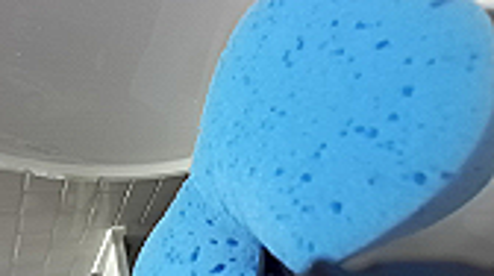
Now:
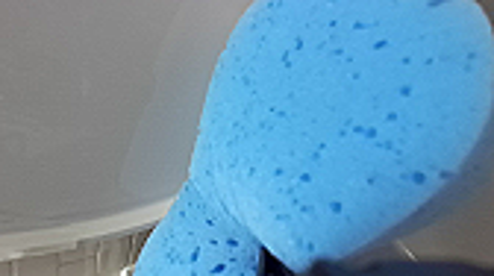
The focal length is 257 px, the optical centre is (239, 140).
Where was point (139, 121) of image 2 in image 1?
[156, 110]
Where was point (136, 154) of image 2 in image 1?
[150, 130]
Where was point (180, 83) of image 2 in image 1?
[187, 90]
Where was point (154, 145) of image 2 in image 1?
[162, 126]
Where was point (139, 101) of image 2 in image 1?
[159, 97]
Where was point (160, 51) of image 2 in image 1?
[178, 69]
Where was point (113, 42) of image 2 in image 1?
[150, 59]
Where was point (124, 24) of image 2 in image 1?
[160, 50]
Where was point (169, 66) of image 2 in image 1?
[182, 78]
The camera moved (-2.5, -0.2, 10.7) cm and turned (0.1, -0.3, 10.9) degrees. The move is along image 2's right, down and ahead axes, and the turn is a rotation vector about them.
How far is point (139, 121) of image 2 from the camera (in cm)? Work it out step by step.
Same point in image 1: (156, 110)
Lens distortion: small
Corrected for the turn = (156, 110) rotated by (-0.1, 0.3, -10.9) degrees = (153, 127)
Parallax in x = 153 - 139 = 14 px
Pixels from centre = 153 - 239 = -86 px
Depth = (focal length · move right - pixels from centre · move ahead) / parallax = (257 · (-2.5) - (-86) · 10.7) / 14 = (-642.5 - (-920.2)) / 14 = 277.7 / 14 = 19.8 cm
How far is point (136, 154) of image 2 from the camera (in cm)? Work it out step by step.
Same point in image 1: (150, 130)
Lens distortion: small
Corrected for the turn = (150, 130) rotated by (-0.1, 0.3, -10.9) degrees = (151, 147)
Parallax in x = 151 - 136 = 15 px
Pixels from centre = 151 - 239 = -88 px
Depth = (focal length · move right - pixels from centre · move ahead) / parallax = (257 · (-2.5) - (-88) · 10.7) / 15 = (-642.5 - (-941.6)) / 15 = 299.1 / 15 = 19.9 cm
